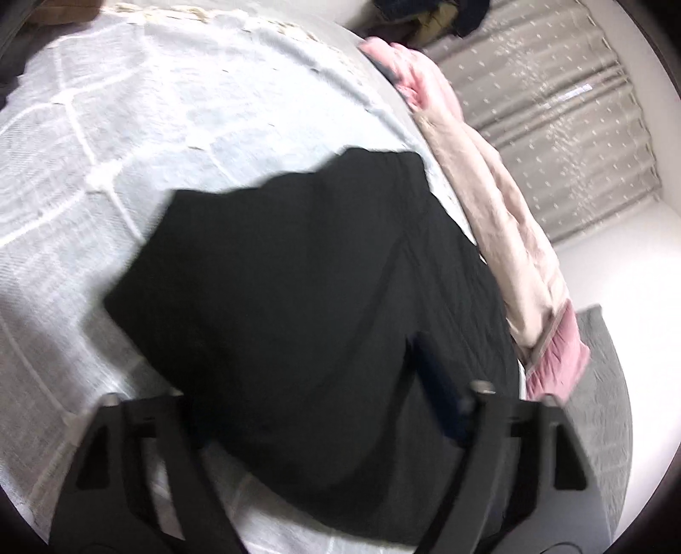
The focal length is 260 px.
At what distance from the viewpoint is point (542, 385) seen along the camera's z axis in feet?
1.966

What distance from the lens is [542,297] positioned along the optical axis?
2.164 feet

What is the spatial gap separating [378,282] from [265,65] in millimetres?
203

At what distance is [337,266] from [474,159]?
0.713m

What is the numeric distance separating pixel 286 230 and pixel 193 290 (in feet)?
0.162

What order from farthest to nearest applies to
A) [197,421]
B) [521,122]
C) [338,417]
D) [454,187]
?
[521,122] → [454,187] → [338,417] → [197,421]

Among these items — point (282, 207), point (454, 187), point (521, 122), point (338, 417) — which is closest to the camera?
point (338, 417)

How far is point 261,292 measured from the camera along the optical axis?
0.096 meters

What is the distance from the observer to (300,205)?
127mm

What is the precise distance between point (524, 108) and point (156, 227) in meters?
2.538

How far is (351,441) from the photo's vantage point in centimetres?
9.3

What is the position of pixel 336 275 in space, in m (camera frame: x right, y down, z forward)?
(0.002, 0.001, 0.121)

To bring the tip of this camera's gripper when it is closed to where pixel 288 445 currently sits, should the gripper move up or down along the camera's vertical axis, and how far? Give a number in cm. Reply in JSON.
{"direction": "down", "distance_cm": 2.6}

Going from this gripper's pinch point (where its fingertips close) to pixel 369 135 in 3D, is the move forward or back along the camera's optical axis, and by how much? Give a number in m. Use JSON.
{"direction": "forward", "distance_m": 0.137}

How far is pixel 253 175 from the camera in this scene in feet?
0.409

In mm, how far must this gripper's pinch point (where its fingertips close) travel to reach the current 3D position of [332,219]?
64

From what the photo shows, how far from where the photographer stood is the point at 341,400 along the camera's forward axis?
9.8cm

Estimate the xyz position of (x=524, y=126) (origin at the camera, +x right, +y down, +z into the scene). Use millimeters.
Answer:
(1628, -1246, 1499)

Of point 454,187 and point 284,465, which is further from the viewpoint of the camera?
point 454,187

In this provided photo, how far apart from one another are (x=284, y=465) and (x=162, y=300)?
2.84 inches

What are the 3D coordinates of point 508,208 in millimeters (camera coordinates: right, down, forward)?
(585, -218, 709)

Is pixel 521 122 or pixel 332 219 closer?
pixel 332 219

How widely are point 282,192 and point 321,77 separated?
0.219 metres

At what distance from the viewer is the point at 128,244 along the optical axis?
0.232 ft

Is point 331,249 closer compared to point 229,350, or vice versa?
point 229,350

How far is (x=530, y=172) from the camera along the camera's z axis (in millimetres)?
1701

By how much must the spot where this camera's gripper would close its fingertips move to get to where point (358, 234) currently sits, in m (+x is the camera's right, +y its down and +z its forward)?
(0.015, -0.057, 0.013)
